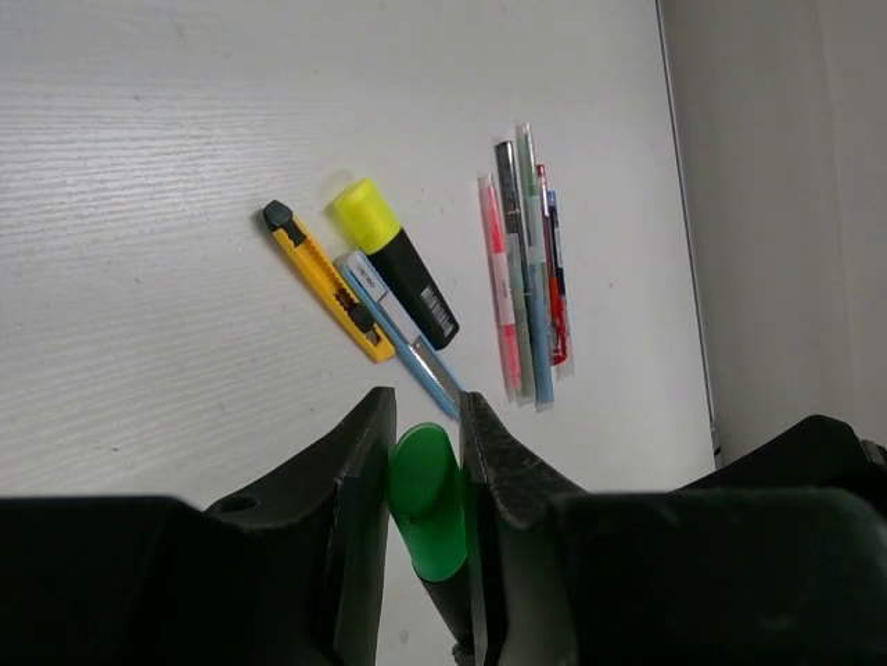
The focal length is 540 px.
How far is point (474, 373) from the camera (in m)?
0.353
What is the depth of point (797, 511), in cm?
3.3
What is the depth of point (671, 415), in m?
0.564
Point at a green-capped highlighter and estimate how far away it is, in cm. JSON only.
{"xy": [423, 482], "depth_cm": 12.6}
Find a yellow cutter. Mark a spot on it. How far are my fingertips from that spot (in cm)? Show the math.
Where the fingertips would meet: pixel (426, 400), depth: about 14.9 cm
Yellow cutter: pixel (291, 235), depth: about 25.2 cm
Forward = object depth - fingertip depth = 25.2 - 14.9 = 10.3 cm
Right of the fingertips: about -6.7 cm
Down from the fingertips: about -6.5 cm
Straight-line distance = sqrt(forward^2 + right^2 + down^2) = sqrt(10.3^2 + (-6.7)^2 + (-6.5)^2) = 13.9 cm
